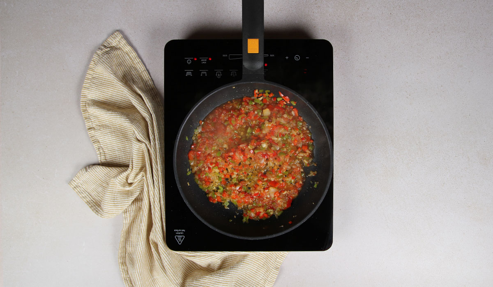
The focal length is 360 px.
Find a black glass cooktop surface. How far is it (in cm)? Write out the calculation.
Pixel: (220, 71)
Edges: (235, 250), (241, 40)
Size in the image = √((241 - 235)² + (250 - 40)²) = 210 px
True size ≈ 35.4 cm
Depth = focal length × true size / size in the image = 360 × 35.4 / 210 = 60.7 cm
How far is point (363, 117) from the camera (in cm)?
66.3
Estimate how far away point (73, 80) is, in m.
0.663
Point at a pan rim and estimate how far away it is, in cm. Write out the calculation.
Pixel: (233, 85)
Edges: (183, 119), (322, 201)
Size in the image = √((322 - 183)² + (201 - 119)²) = 161 px
True size ≈ 25.2 cm
Depth = focal length × true size / size in the image = 360 × 25.2 / 161 = 56.3 cm
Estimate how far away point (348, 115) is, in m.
0.660
